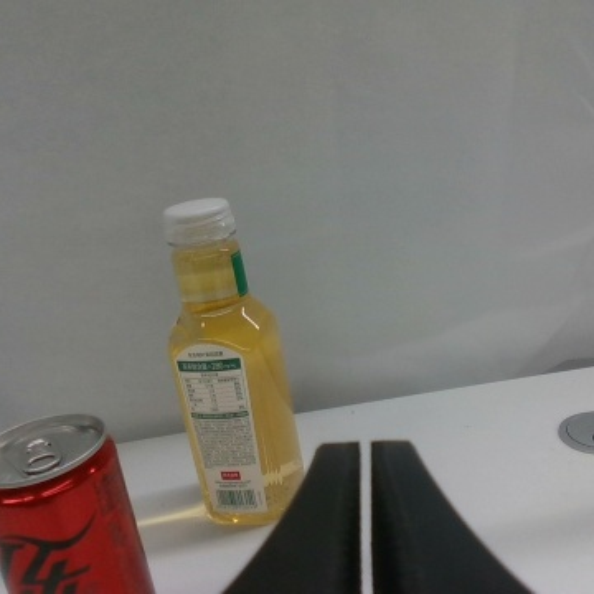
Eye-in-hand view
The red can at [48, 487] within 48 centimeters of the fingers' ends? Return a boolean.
True
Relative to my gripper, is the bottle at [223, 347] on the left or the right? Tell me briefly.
Left, judging by the image.
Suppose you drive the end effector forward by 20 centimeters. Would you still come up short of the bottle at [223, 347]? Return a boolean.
True
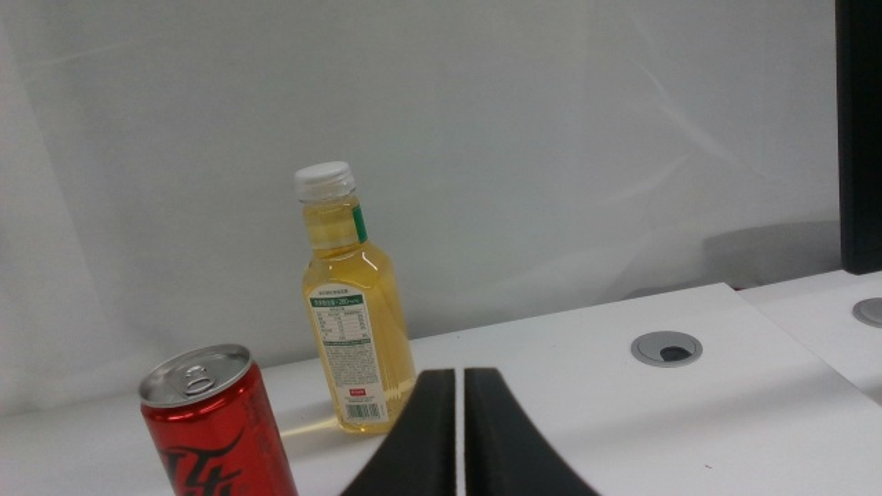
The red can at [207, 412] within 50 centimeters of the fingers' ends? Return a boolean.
True
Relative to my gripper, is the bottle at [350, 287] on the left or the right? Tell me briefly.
Left, judging by the image.
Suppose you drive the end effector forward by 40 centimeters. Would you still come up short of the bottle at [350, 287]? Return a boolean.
False
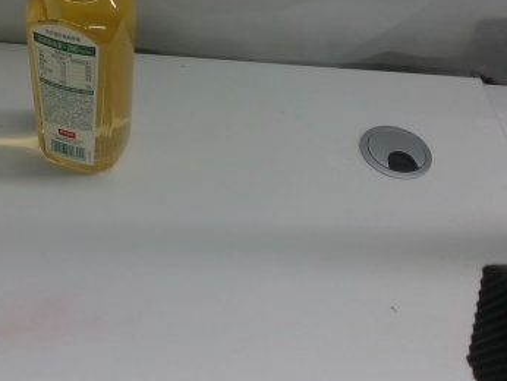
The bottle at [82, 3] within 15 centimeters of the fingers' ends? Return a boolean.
False
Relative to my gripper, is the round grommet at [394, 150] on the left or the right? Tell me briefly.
Right, judging by the image.
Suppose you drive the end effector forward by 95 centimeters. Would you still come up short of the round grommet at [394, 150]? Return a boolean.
False
